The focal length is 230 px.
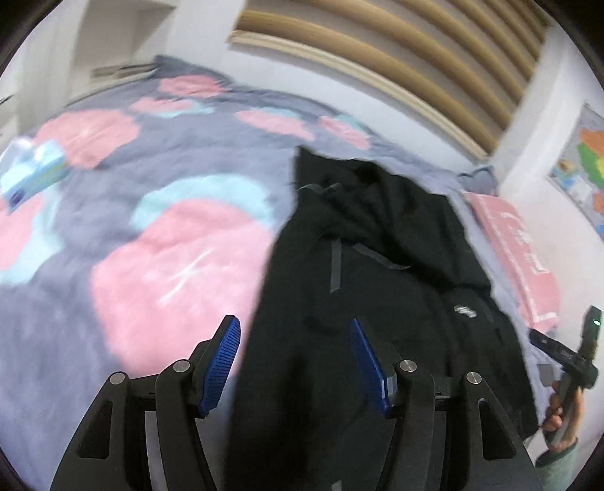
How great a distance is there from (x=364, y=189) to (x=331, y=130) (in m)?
0.520

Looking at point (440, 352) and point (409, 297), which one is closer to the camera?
point (440, 352)

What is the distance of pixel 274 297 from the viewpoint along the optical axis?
0.644 ft

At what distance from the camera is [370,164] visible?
0.435 metres

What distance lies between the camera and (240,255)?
245mm

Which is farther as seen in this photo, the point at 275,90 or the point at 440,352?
the point at 275,90

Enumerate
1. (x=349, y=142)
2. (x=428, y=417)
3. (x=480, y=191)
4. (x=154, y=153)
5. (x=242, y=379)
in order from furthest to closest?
(x=480, y=191)
(x=349, y=142)
(x=154, y=153)
(x=242, y=379)
(x=428, y=417)

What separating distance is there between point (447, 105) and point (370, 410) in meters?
1.213

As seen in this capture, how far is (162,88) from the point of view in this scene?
60.1cm

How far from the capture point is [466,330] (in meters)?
0.282

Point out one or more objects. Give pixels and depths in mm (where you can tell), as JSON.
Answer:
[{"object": "bed cover", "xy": [150, 245], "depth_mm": 209}, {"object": "map", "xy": [582, 177]}, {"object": "light blue box", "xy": [33, 170]}]

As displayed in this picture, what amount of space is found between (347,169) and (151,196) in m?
0.350

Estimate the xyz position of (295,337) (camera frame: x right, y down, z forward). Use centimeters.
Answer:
(-0.5, 7.4, 17.9)

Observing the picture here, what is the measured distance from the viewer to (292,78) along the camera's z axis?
0.813 meters

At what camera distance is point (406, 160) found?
2.948 feet

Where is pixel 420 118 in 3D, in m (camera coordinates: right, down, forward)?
(0.565, -0.613, 0.897)

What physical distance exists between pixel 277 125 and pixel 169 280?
1.806 ft

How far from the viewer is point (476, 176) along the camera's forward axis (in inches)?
37.95
